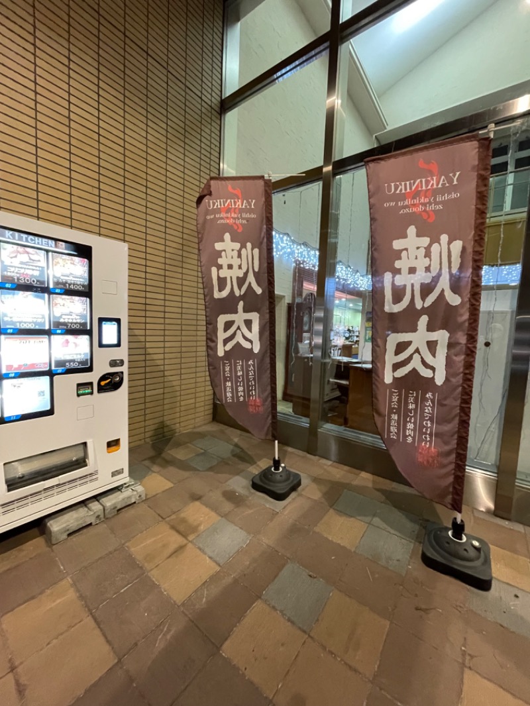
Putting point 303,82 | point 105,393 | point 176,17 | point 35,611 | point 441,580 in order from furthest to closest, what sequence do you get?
point 303,82 → point 176,17 → point 105,393 → point 441,580 → point 35,611

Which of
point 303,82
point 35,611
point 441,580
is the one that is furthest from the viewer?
point 303,82

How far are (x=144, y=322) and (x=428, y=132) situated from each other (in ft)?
10.8

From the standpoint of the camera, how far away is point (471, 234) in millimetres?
1540

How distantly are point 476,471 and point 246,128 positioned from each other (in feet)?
16.4

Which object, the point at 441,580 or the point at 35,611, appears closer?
the point at 35,611

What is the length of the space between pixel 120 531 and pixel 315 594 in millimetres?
1363

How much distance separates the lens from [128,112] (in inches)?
112

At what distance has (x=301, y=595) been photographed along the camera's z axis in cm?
157

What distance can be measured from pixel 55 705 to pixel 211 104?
206 inches

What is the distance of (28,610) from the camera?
1.44 m

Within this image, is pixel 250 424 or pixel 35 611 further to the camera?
pixel 250 424

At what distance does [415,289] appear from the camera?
1.73 meters

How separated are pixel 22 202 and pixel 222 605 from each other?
10.4 feet

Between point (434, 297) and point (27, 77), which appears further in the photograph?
point (27, 77)

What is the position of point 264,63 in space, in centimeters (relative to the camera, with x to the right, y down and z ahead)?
(-1, -426, 418)

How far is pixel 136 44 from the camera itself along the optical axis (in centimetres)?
285

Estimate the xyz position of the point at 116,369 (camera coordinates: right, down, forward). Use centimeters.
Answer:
(-115, 13, 221)

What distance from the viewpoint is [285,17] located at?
432 centimetres

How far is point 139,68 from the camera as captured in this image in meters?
2.89

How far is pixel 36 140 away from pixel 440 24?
530 cm

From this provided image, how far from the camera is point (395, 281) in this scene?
70.3 inches

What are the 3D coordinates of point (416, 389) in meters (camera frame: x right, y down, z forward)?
(0.94, 0.23, 1.77)
